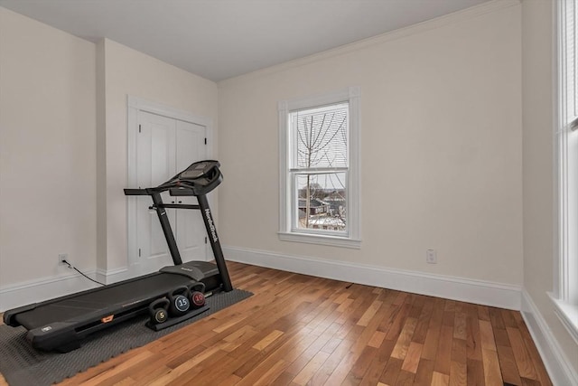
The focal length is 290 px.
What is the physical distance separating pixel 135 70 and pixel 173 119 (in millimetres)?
687

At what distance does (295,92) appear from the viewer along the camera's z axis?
3.65 metres

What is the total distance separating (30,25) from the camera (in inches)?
106

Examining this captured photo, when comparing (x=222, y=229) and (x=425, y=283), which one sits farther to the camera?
(x=222, y=229)

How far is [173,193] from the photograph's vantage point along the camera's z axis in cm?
276

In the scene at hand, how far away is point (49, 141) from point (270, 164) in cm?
234

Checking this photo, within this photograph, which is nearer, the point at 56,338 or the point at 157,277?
the point at 56,338

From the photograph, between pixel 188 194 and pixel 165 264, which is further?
pixel 165 264

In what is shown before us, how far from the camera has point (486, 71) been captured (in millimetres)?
2561

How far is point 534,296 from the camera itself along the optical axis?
2051 millimetres

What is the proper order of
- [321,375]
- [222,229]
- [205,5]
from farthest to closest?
1. [222,229]
2. [205,5]
3. [321,375]

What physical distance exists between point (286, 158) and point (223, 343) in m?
2.34

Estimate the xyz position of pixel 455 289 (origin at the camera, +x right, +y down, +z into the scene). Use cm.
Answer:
(155, 90, 270)

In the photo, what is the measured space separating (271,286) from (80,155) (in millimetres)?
2447

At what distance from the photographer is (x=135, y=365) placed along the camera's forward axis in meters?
1.70

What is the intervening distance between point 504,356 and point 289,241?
238 centimetres

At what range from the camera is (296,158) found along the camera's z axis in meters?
3.75

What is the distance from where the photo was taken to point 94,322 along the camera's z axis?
1.93 metres

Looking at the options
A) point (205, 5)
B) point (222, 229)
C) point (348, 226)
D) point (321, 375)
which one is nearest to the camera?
point (321, 375)

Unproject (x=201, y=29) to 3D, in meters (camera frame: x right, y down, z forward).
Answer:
(-0.88, -1.65, 2.91)

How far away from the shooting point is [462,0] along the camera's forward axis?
2488 millimetres

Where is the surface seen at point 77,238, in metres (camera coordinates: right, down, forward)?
(-2.21, 0.47, 3.01)

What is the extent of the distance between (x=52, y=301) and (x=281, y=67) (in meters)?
3.36
